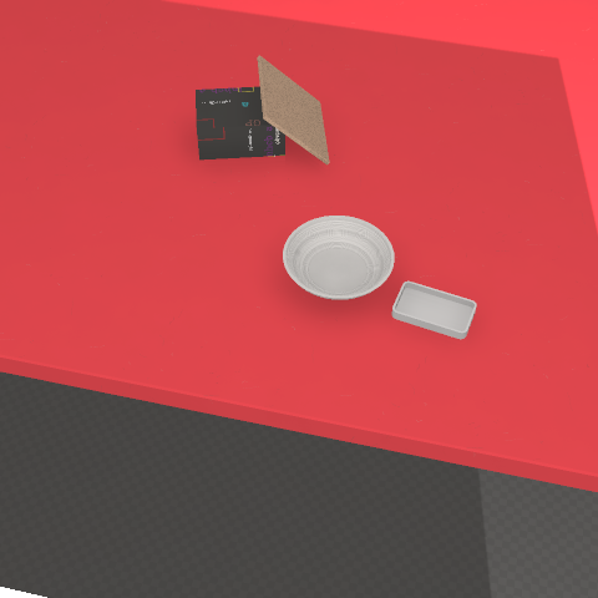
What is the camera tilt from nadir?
approx. 39°
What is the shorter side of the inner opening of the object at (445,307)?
approx. 4 centimetres
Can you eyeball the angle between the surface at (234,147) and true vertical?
approx. 0°
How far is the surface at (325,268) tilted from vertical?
approx. 90°
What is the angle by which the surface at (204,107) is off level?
approx. 0°
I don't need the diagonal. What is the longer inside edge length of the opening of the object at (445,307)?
approx. 7 centimetres
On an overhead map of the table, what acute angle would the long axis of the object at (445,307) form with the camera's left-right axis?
approx. 22°
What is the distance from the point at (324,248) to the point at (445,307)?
approx. 14 centimetres
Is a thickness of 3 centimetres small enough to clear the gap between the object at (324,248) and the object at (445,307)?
no
